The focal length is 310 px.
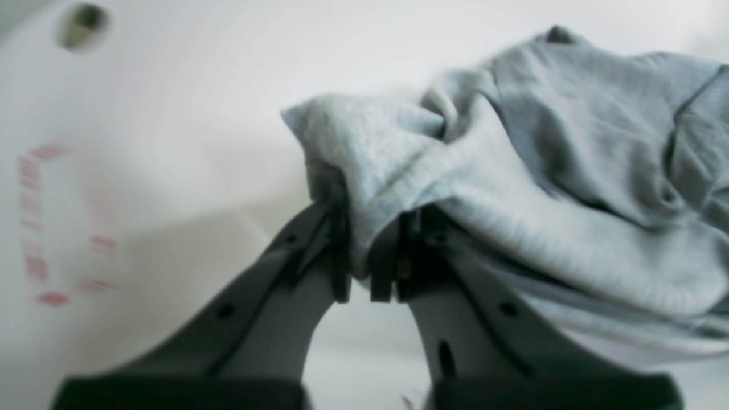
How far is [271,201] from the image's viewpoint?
0.264 m

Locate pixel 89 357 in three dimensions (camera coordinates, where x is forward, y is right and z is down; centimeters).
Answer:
(24.4, -22.6, 12.0)

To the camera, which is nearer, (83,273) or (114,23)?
(83,273)

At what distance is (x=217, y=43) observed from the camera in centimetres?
33.1

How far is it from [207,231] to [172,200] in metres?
0.048

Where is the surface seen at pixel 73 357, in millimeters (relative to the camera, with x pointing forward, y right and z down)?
(246, -242, 121)

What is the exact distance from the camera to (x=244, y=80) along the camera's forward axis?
309 millimetres

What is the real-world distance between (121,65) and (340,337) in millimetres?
382

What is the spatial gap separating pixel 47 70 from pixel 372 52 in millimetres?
397

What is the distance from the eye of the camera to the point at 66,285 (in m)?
0.267

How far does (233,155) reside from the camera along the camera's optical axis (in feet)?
0.929

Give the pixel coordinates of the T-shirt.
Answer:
[512, 188]

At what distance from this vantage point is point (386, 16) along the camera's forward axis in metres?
0.305

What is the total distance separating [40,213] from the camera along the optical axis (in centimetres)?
29.6

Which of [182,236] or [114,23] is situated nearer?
[182,236]

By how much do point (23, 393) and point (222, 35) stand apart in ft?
1.219

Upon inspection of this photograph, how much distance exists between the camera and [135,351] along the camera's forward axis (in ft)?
0.786
